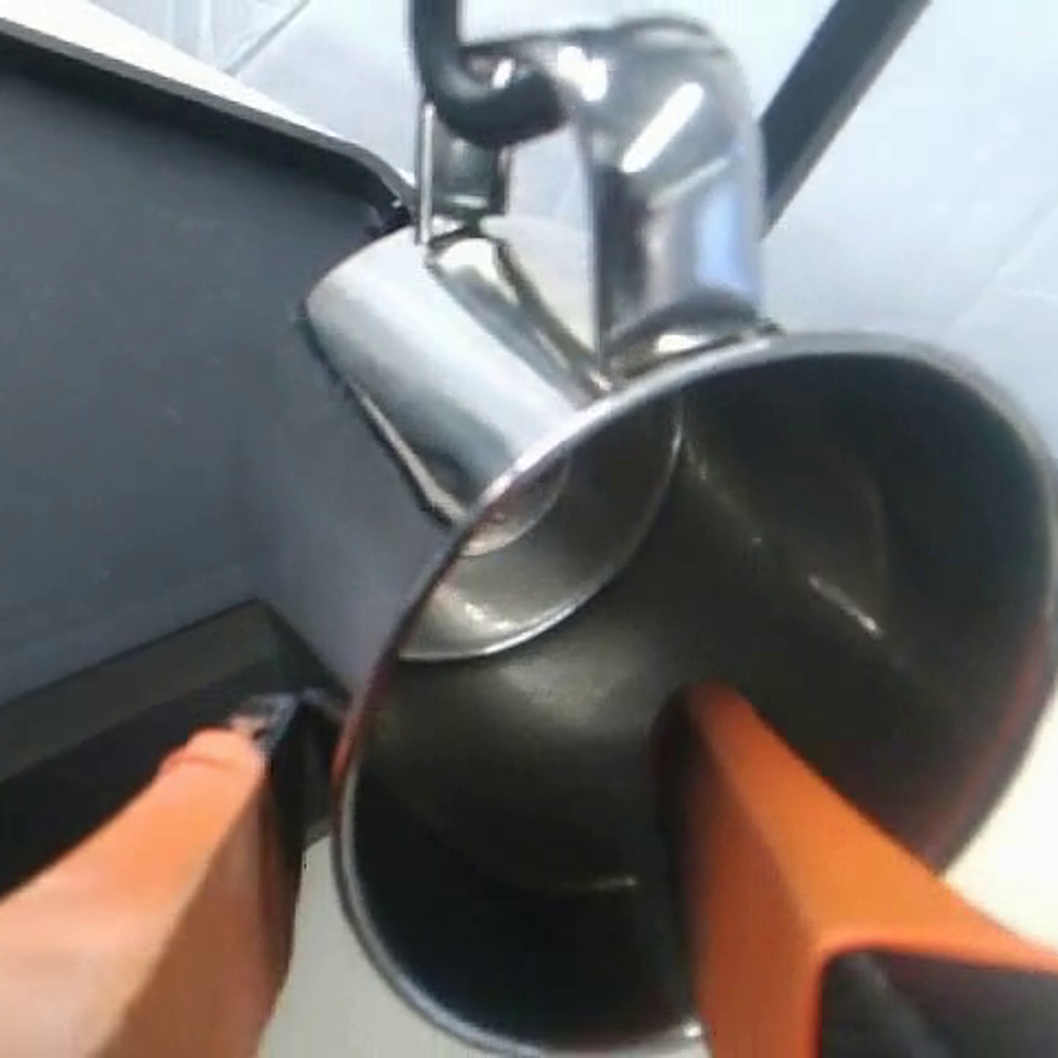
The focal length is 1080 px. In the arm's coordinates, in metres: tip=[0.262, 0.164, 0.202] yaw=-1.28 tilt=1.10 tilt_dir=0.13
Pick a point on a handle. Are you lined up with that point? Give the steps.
Handle: pixel (671, 153)
Where the gripper would land if it went straight down: below the picture
Gap right in the picture ≈ -0.006 m
Gap up in the picture ≈ 0.029 m
Picture right, in the arm's axes = (cos(yaw), sin(yaw)) = (cos(-1.28), sin(-1.28)) = (0.287, -0.958)
Picture up, in the arm's axes = (-sin(yaw), cos(yaw)) = (0.958, 0.287)
Move = gap right · picture right + gap up · picture up = -0.006 · (0.287, -0.958) + 0.029 · (0.958, 0.287) = (0.026, 0.014) m
Target = tip + move = (0.262, 0.164) + (0.026, 0.014) = (0.288, 0.178) m
Distance to move = √(0.026² + 0.014²) = 0.030 m
Lined up (within 0.02 m)? 0.030 ≥ 0.02, so no
